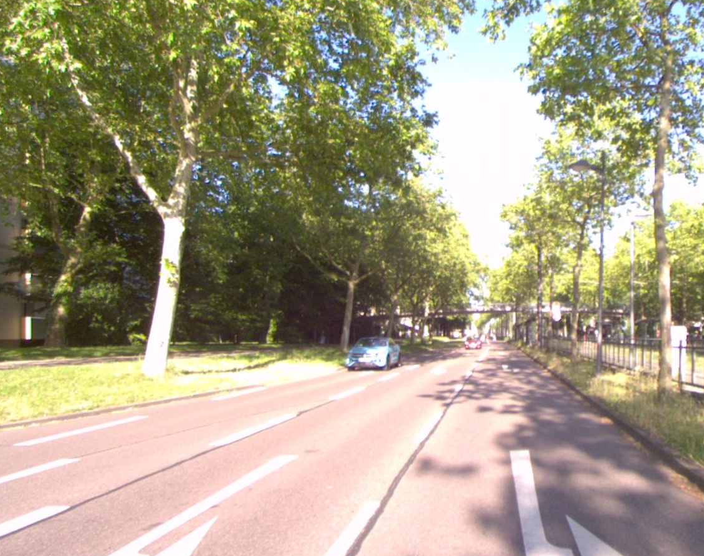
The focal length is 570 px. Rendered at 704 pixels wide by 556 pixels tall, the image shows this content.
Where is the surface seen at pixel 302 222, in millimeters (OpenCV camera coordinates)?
(-2875, -3671, 42050)

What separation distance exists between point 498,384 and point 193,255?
990 inches

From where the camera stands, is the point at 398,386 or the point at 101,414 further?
the point at 398,386

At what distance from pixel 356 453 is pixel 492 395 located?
7.22 m

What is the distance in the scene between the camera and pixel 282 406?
1433cm

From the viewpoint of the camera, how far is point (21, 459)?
365 inches

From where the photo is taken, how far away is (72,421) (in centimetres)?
1253

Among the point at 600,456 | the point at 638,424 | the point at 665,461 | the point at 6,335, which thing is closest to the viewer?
the point at 665,461

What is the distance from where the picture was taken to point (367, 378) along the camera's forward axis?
2196 centimetres

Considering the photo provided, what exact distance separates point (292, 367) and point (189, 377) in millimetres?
6912

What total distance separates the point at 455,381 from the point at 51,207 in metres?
20.1

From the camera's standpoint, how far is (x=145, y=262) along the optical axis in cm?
3809

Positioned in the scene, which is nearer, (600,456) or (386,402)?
(600,456)

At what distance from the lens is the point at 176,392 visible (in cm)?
1601

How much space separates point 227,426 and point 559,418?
6.33m

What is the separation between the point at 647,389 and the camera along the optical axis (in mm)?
10895

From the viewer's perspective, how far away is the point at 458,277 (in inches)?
2184

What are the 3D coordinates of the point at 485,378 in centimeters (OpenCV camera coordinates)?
(484, 357, 1956)

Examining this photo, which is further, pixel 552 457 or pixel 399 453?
pixel 399 453

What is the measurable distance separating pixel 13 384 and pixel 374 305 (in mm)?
62430

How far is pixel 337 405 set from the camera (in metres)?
14.1

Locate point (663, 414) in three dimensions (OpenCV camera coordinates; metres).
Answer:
(4.87, 2.10, 7.91)

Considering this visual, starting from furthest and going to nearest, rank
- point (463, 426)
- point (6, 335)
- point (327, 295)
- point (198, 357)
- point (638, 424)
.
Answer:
point (327, 295), point (6, 335), point (198, 357), point (463, 426), point (638, 424)
